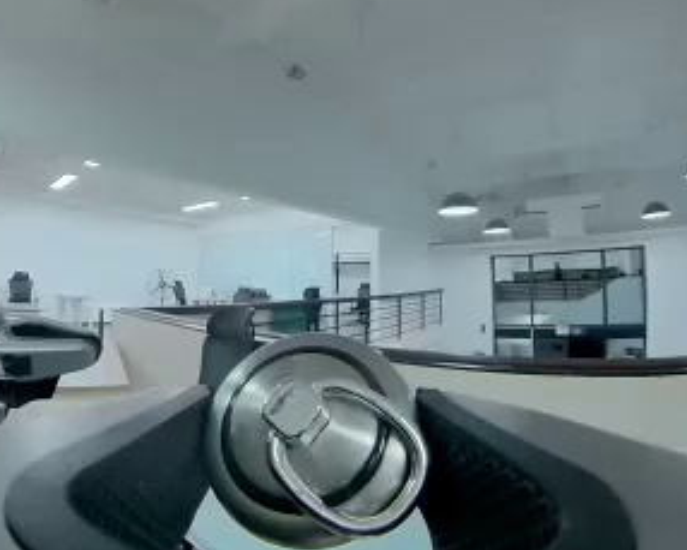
camera distance: point [529, 222] less than point [277, 505]?
no

Tell me the distance between the camera and point [66, 426].
0.07 m.

Where along the depth axis is point [241, 162], counting from the camera?
Depth: 3.51 m.

How far from the camera would you say point [390, 279] is?
Its depth is about 6.13 m.

Camera distance of point [272, 265]?
I'd say 5.82 m.

Can you measure point [272, 265] to point [241, 162]?
Close to 2.53 m.

does the camera sit more than 2 m from point [313, 56]
yes

